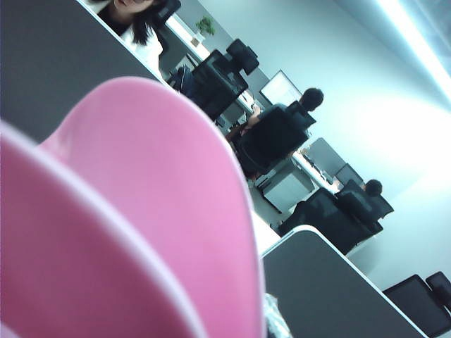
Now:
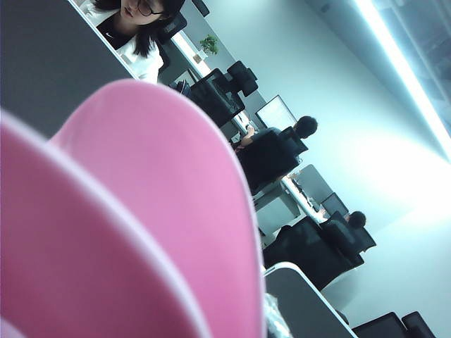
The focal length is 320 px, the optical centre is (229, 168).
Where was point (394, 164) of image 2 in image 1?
[405, 127]
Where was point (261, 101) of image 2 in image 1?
[263, 78]
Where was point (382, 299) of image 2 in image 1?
[405, 263]
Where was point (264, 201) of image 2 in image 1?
[277, 179]
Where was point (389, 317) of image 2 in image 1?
[413, 280]
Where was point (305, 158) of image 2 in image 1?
[314, 131]
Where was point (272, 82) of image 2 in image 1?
[273, 58]
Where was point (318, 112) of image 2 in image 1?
[323, 82]
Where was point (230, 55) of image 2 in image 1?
[227, 34]
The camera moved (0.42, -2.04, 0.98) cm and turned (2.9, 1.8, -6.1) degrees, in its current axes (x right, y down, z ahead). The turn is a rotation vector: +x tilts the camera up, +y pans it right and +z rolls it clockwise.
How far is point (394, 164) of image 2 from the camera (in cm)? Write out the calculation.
Match in image 1: (405, 127)
Lens distortion: small
Corrected for the turn = (405, 127) rotated by (-2.9, -1.8, 6.1) degrees = (394, 162)
Shift in y = 162 - 164 = -2 px, too small to triangulate
Depth ≈ 450.8 cm
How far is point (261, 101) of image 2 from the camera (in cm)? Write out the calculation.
Match in image 1: (263, 78)
Lens distortion: small
Corrected for the turn = (263, 78) rotated by (-2.9, -1.8, 6.1) degrees = (261, 99)
Shift in y = 99 - 101 = -2 px, too small to triangulate
Depth ≈ 411.6 cm
